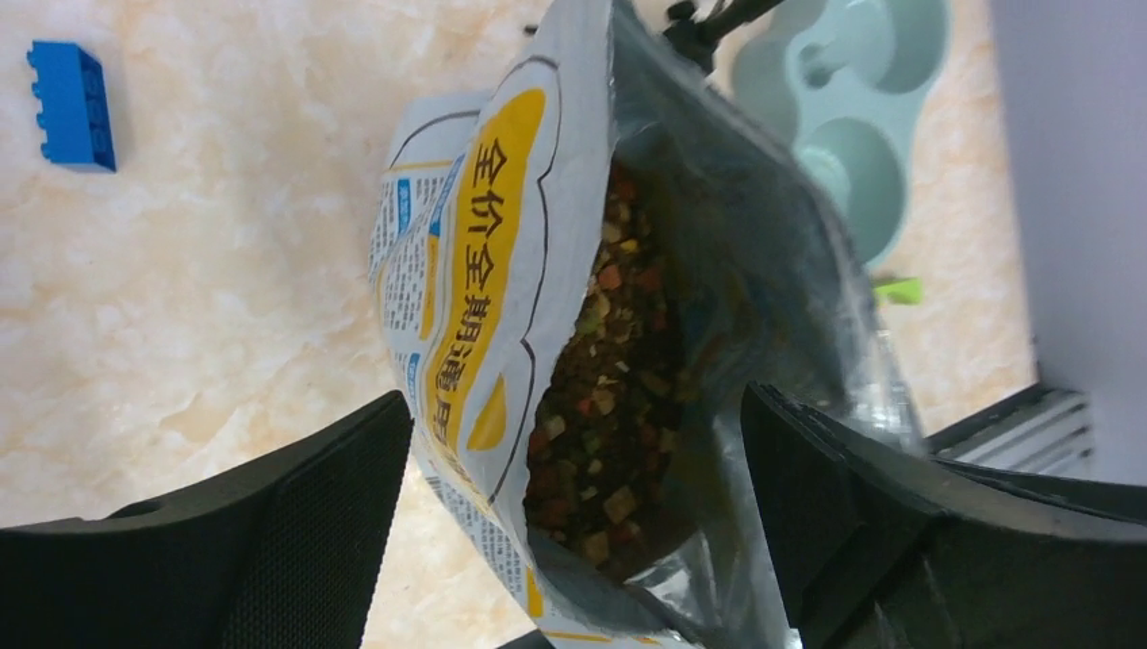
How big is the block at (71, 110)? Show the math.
Physical size ≈ 6.6 cm
Endpoints: (61, 42), (80, 169)
Size in the image = sqrt((80 - 61)^2 + (169 - 42)^2) = 128 px
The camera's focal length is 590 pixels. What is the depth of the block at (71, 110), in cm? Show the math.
Depth = focal length * physical size / size in the image = 590 * 6.6 / 128 = 30.4 cm
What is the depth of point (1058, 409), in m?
0.67
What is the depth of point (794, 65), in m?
0.45
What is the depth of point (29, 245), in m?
0.34
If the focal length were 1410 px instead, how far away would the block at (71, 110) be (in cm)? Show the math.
Depth = focal length * physical size / size in the image = 1410 * 6.6 / 128 = 72.7 cm
